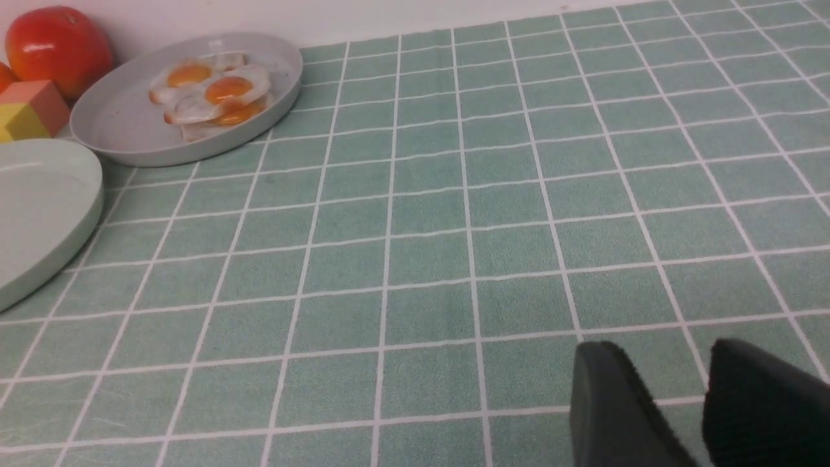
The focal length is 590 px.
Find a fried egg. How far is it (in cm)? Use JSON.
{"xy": [191, 72], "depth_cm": 51.3}
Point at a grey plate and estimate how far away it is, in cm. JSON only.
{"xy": [119, 127], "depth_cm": 47.6}
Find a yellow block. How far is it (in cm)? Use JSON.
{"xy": [21, 127], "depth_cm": 45.3}
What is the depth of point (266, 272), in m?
0.343
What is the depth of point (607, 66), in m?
0.460
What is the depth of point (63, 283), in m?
0.361
